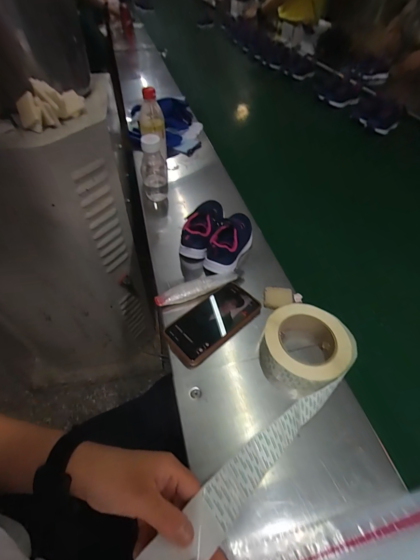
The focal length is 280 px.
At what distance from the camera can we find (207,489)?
24.5 cm

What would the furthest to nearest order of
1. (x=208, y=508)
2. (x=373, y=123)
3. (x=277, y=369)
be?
(x=373, y=123), (x=277, y=369), (x=208, y=508)

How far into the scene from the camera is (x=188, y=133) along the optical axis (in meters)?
0.882

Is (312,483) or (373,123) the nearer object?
(312,483)

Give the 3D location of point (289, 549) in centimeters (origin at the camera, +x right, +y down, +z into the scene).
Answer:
(7.9, 27.2, 27.4)

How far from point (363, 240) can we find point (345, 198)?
175 mm

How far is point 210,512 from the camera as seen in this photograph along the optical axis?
0.238 meters

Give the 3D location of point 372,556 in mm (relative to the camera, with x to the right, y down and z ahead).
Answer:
(163, 279, 277)

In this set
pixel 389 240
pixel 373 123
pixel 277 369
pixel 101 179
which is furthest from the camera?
pixel 373 123

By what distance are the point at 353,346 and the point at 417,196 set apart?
717 millimetres

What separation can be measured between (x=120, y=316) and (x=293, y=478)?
0.693 meters

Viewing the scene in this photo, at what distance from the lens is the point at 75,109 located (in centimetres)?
52.0

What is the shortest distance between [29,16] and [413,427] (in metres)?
1.478

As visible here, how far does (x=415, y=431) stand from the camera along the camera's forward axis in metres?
0.704

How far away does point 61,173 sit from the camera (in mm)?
493

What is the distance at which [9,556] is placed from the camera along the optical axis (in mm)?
199

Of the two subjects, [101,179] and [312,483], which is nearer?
[312,483]

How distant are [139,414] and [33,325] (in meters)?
0.559

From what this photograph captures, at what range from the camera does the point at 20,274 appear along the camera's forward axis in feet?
2.132

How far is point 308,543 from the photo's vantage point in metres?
0.278

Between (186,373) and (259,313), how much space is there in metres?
0.161

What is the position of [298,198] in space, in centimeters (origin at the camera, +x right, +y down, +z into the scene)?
(33.9, -31.3, 109.8)

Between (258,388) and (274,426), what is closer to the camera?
(274,426)
